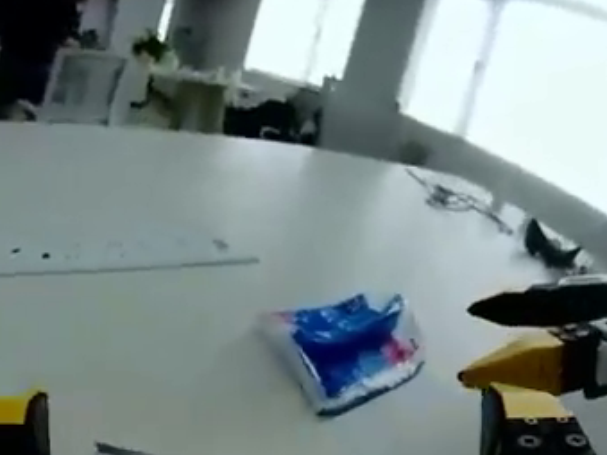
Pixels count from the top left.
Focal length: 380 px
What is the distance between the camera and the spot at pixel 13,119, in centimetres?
154.2
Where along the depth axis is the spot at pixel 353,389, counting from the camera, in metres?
0.275
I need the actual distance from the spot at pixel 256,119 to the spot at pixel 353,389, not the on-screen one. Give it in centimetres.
241.3
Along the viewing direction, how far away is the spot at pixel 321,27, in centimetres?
322.4
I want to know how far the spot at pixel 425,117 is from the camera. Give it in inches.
98.8
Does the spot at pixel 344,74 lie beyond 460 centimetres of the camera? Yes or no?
no
